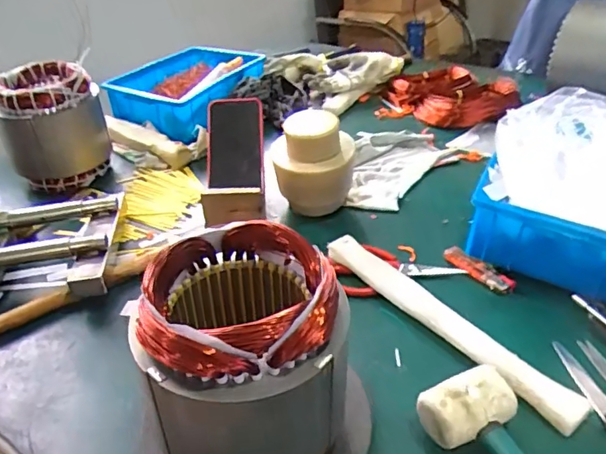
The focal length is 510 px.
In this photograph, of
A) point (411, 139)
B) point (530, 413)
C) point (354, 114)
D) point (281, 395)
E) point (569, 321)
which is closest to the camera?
point (281, 395)

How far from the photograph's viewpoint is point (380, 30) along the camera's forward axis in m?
1.843

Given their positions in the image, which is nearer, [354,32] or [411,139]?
[411,139]

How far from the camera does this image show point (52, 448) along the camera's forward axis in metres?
0.433

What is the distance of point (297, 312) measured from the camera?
318 mm

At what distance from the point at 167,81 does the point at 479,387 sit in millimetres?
792

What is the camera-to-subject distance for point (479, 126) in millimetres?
916

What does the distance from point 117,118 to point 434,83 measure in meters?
0.619

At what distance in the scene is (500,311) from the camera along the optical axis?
0.572 m

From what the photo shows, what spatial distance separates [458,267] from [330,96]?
0.533m

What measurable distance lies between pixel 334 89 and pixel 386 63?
123 mm

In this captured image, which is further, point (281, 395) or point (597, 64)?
point (597, 64)

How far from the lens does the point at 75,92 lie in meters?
0.705

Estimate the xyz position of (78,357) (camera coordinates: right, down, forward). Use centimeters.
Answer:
(-22.9, 13.3, 51.1)

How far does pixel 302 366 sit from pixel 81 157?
0.565 m

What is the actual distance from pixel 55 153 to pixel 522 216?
61.5 centimetres

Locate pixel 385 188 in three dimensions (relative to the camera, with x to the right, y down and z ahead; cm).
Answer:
(12.0, -5.5, 75.3)

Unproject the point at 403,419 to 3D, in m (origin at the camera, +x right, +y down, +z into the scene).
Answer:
(0.086, 0.167, 0.449)

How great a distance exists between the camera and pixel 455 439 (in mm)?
413

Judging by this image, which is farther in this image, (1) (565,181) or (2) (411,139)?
(2) (411,139)

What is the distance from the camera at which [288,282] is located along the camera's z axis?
40.8 cm

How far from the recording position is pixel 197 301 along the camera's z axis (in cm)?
40.3

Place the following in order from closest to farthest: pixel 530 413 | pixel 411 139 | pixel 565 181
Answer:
pixel 530 413 < pixel 565 181 < pixel 411 139
